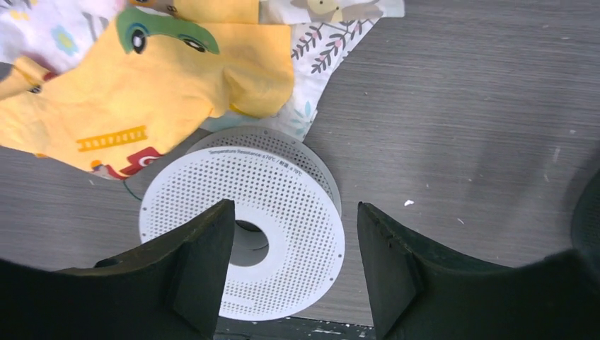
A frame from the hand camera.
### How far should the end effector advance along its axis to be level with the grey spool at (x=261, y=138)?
5.9 inches

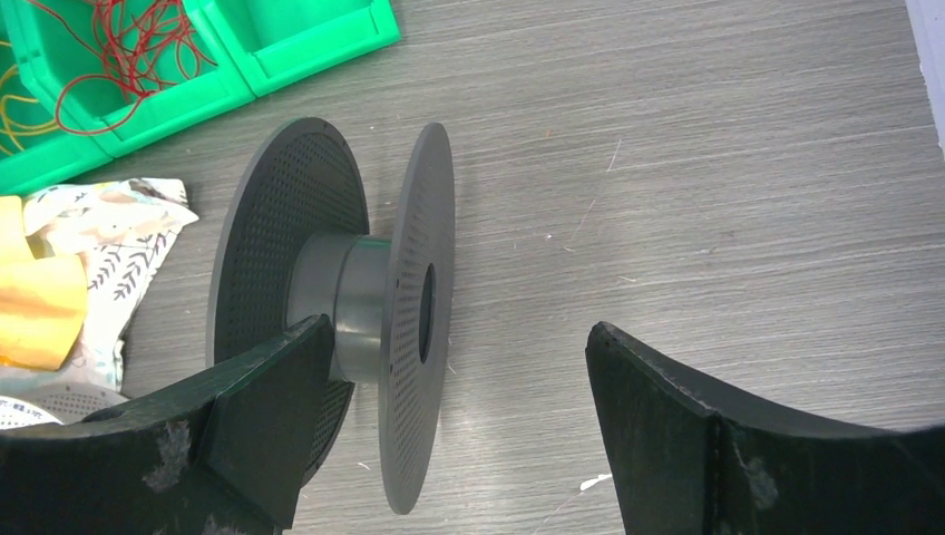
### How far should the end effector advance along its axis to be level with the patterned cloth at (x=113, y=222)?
7.6 inches

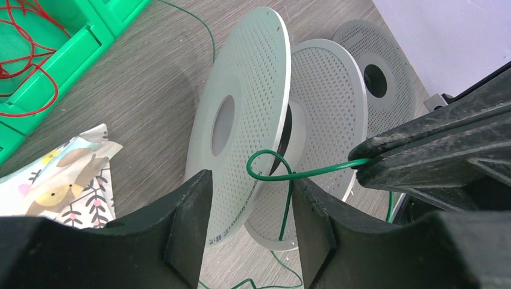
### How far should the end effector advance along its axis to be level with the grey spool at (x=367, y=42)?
11.9 inches

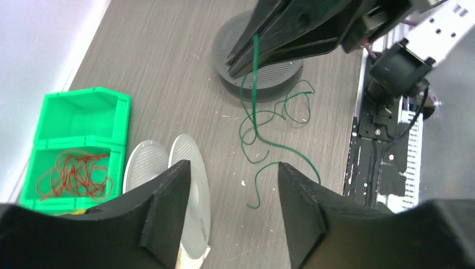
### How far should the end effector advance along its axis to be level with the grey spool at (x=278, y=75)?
12.5 inches

